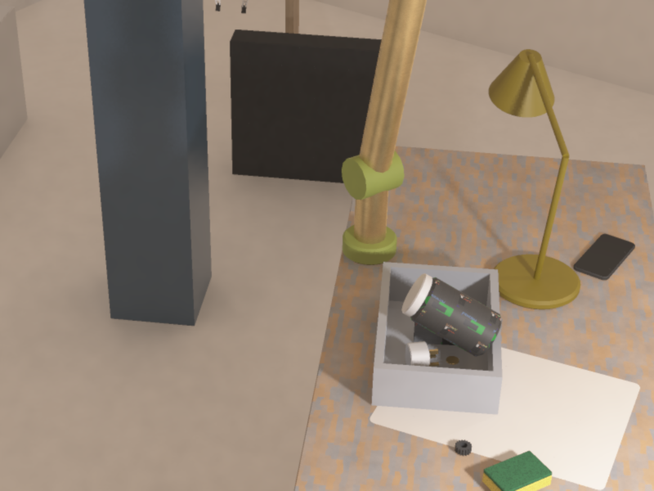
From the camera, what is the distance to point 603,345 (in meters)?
2.204

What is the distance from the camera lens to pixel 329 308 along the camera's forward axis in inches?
149.50

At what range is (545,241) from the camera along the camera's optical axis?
226.8cm

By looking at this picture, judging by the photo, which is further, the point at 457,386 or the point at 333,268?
the point at 333,268

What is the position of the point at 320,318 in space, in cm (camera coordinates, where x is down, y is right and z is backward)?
(21.2, -1.8, -375.2)

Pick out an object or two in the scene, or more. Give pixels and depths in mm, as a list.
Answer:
- phone (604, 257): 2419 mm
- gear (463, 448): 1962 mm

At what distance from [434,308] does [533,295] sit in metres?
0.318

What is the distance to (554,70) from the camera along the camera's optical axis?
5197mm

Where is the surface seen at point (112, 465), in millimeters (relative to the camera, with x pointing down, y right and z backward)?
(546, -533, -3217)

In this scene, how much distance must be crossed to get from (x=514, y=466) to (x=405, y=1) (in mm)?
748

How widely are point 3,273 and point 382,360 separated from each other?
215.6 cm

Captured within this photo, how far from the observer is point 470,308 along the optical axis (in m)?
2.055

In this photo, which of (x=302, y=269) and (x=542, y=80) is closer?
(x=542, y=80)

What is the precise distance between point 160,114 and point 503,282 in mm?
1326

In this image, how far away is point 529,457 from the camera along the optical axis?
75.90 inches

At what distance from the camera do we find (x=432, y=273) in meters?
2.256

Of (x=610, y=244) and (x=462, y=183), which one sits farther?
(x=462, y=183)

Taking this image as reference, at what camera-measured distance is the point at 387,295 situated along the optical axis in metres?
2.182
